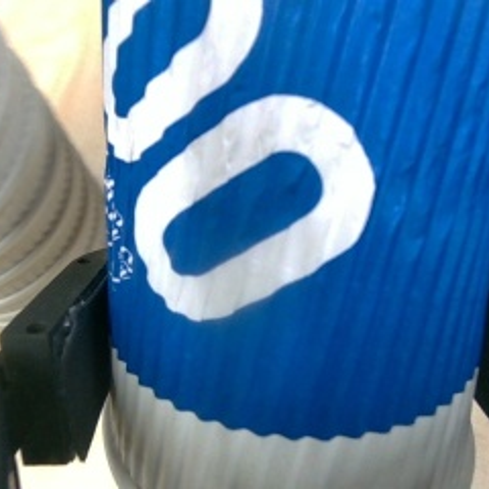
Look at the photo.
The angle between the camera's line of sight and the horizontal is 70°.
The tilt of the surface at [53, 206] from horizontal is 90°.
